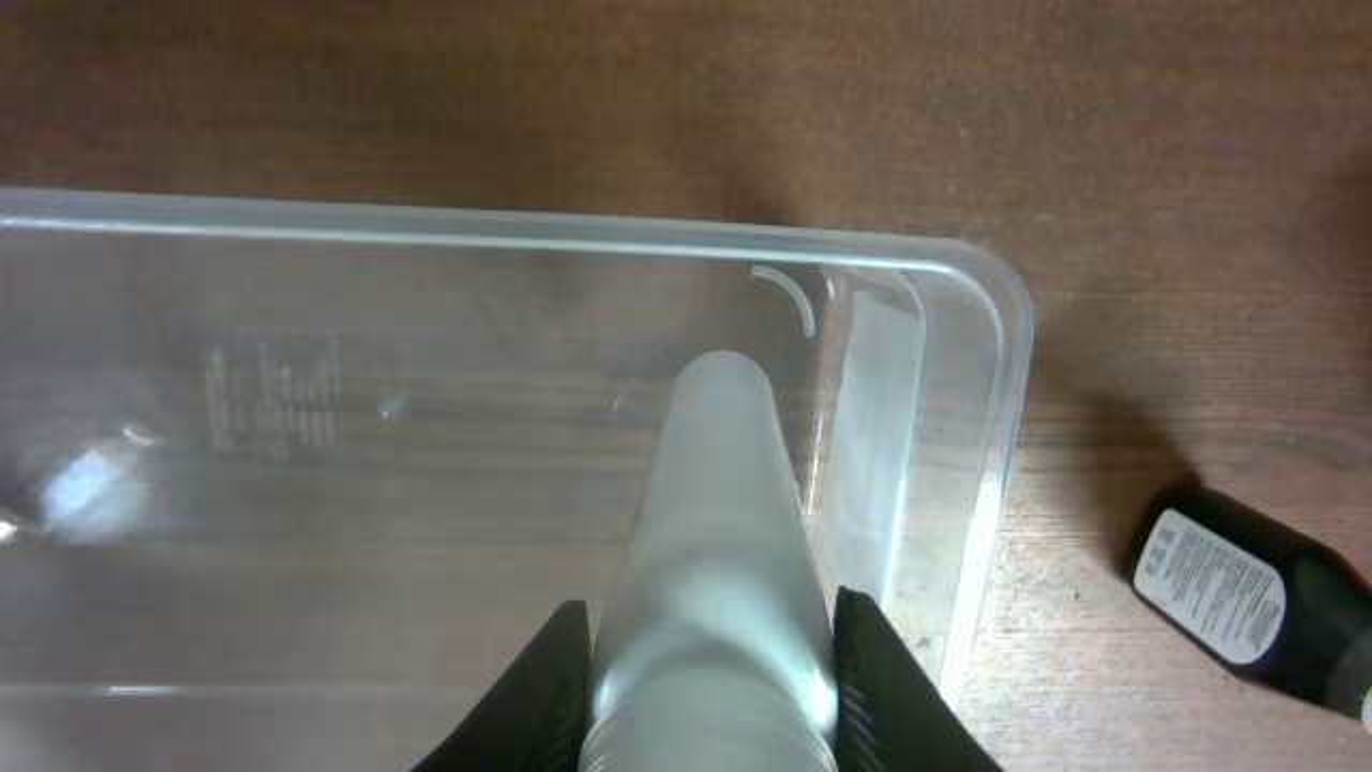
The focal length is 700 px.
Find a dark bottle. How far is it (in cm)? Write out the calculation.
Pixel: (1250, 586)
Opposite edges: (1233, 671), (1301, 535)
Span in pixels = √((1301 − 1233)² + (671 − 535)²) = 152 px
Real span ≈ 5.0 cm
Depth = focal length × real span ÷ span in pixels = 700 × 5.0 ÷ 152 = 23.0 cm
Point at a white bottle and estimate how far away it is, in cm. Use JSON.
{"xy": [712, 663], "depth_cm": 7.8}
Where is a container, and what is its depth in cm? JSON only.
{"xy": [335, 393], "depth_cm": 23.4}
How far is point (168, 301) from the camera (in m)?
0.221
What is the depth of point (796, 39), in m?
0.215
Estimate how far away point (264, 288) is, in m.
0.223
